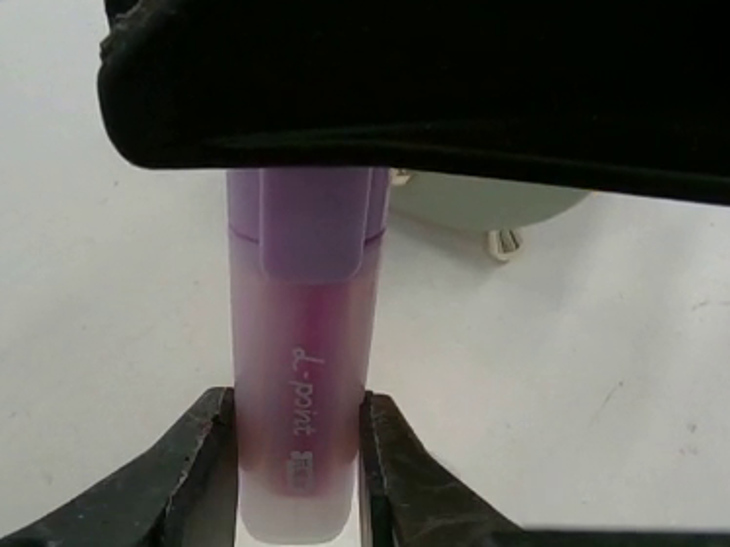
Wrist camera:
- Checking: how far is the point at (416, 411) from my camera right now?
a: 893 millimetres
b: 435 millimetres
- b: 435 millimetres
- What's the distance to the purple marker at (297, 336) from the camera position?
a: 58 millimetres
b: 120 millimetres
- b: 120 millimetres
- Between the purple marker at (297, 336) and the point at (416, 411), how far is it?
a: 325 millimetres
b: 676 millimetres
- a: 325 millimetres
- I need to know which is nearer the camera, the point at (114, 270) or the point at (159, 55).
a: the point at (114, 270)
b: the point at (159, 55)
- b: the point at (159, 55)
- Is the point at (516, 440) or is the point at (563, 536) the farther one from the camera?
a: the point at (563, 536)
b: the point at (516, 440)
- b: the point at (516, 440)
- How much distance separates the camera from the point at (184, 479)?
a: 95 millimetres
b: 319 millimetres
c: 52 millimetres
d: 174 millimetres
- a: 95 millimetres
- How far does the camera sit from the point at (162, 471)?
a: 98 millimetres
b: 48 millimetres
- a: 98 millimetres
